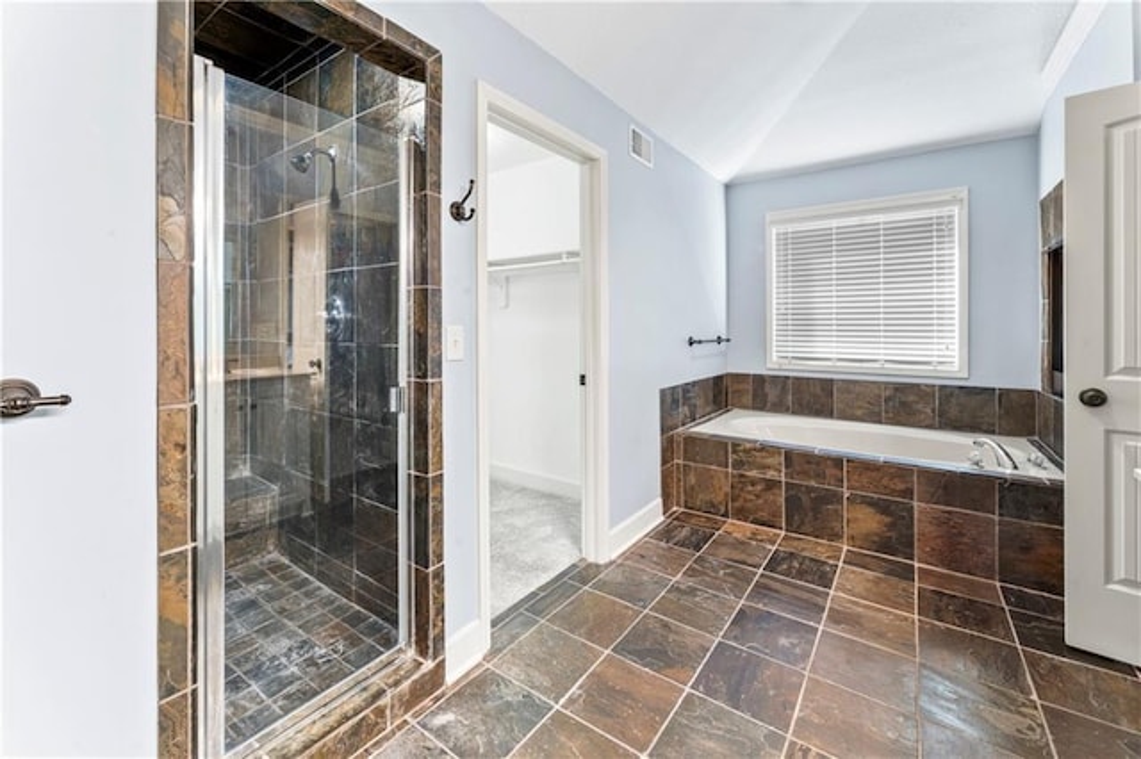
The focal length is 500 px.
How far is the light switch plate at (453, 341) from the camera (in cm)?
173.0
